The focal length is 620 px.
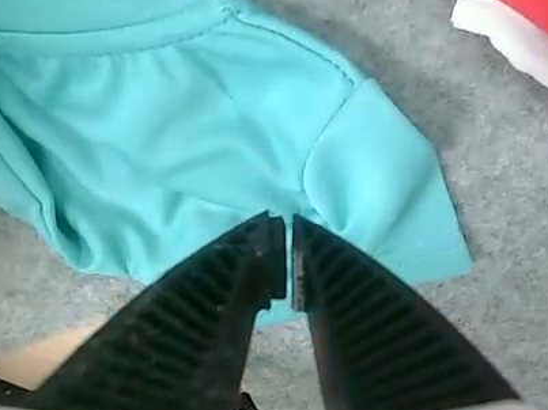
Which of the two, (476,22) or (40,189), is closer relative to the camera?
(476,22)

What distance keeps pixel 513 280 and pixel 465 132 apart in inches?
2.64

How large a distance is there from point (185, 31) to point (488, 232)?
12.9 cm

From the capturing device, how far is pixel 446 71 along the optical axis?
193 millimetres

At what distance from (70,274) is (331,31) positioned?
0.470ft

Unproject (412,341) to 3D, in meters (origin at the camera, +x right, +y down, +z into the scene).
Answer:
(0.022, 0.021, 0.097)

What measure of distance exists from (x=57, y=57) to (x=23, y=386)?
0.167 metres

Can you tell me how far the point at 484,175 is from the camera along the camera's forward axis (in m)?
0.212

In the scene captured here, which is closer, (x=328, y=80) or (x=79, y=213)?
(x=328, y=80)

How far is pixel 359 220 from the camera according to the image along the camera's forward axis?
0.208m

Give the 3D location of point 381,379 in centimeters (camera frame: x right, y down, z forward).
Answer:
(1.6, 2.5, 9.1)

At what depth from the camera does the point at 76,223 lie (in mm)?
229

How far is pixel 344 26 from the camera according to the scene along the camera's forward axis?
0.621 feet

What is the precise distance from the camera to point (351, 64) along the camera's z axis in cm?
19.0

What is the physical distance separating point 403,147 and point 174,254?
0.093 meters

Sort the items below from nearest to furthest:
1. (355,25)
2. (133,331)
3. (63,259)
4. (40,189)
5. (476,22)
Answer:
(133,331), (476,22), (355,25), (40,189), (63,259)

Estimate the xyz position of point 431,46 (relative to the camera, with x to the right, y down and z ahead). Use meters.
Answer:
(0.050, -0.050, 0.190)

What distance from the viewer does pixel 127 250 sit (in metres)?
0.234

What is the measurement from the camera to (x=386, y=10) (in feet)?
0.608

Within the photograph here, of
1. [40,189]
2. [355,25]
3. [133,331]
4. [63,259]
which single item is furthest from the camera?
[63,259]

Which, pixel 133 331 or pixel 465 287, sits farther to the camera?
pixel 465 287

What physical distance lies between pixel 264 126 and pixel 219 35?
0.110 feet

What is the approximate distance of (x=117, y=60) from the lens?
0.195 metres
